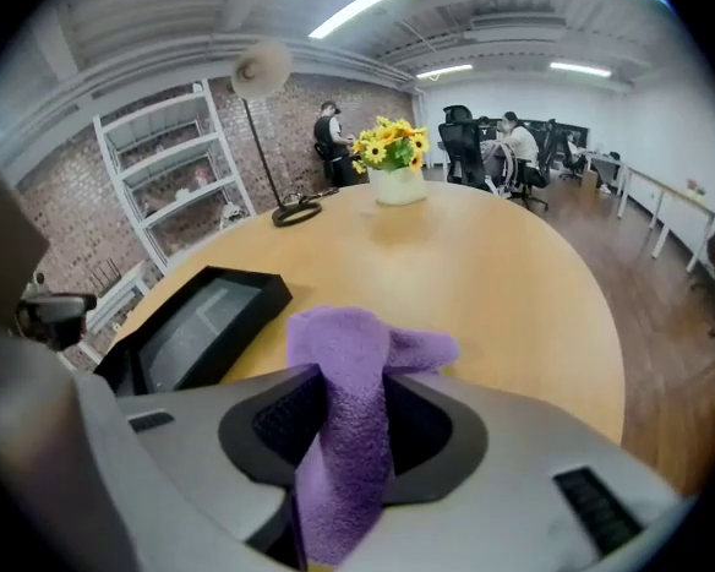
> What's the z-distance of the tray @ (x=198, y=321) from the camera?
~20.0 centimetres
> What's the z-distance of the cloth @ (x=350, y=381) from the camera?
~8.8 centimetres
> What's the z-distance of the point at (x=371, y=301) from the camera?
~17.1 centimetres
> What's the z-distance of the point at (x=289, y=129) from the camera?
~202.7 centimetres
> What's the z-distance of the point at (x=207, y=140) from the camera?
~101.8 centimetres
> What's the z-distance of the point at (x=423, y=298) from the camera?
~15.9 centimetres
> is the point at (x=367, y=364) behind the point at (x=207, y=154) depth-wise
no
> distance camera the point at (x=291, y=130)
~206.4 centimetres
